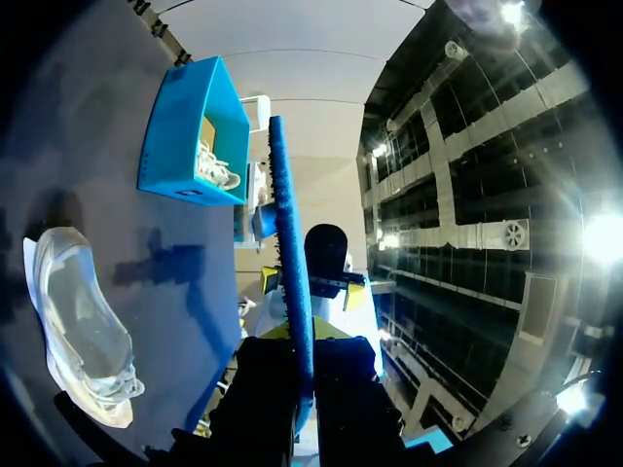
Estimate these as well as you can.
* **range to point (202, 190):** 38 centimetres
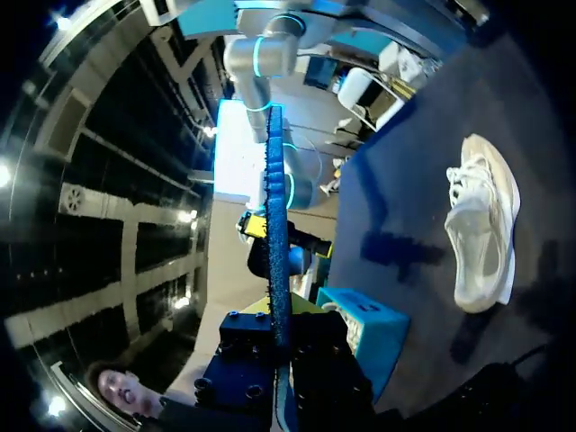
* **range to the insole at (274, 243):** 6 centimetres
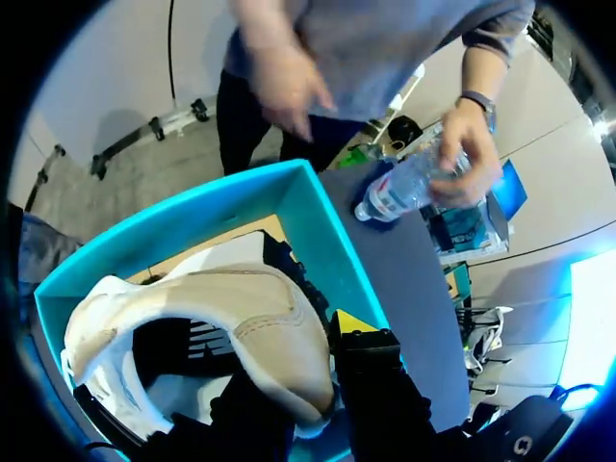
* **range to point (358, 276):** 18 centimetres
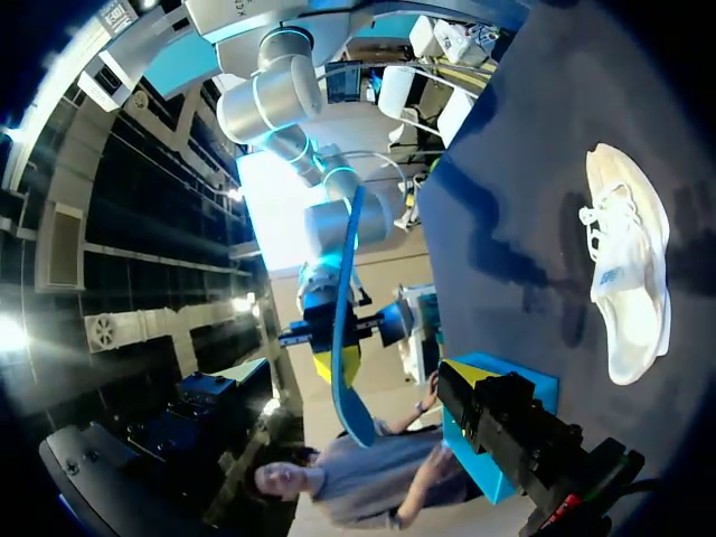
* **range to point (388, 124):** 217 centimetres
